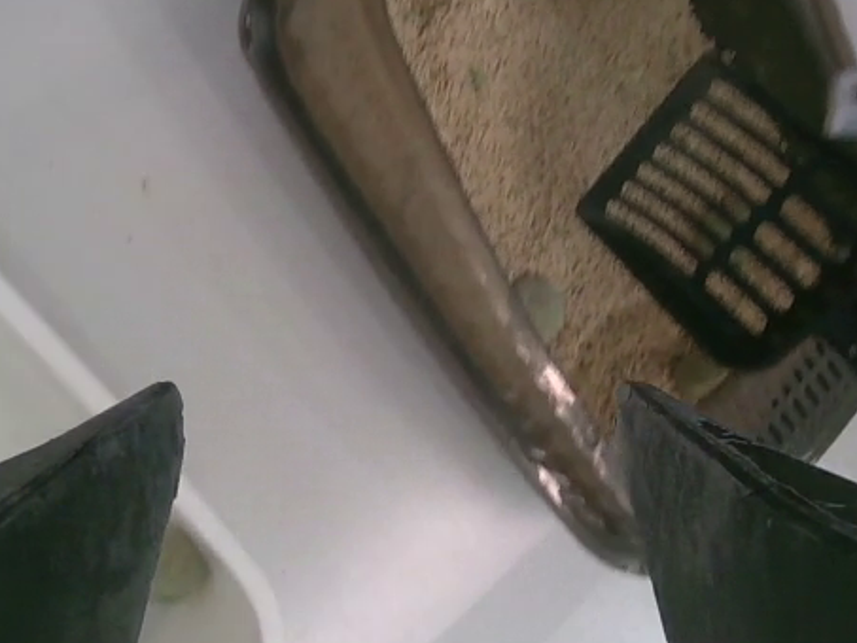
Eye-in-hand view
Give me the side offset to the slotted scoop, measured from the fingertips. -> Right by 150 millimeters.
What is the depth gap between the gripper fingertips and the litter box at (320,42), along the approach direction only? -> 159 millimeters.
Does the direction the gripper faces take it within 20 millimeters of the litter box at (320,42)? -> No.
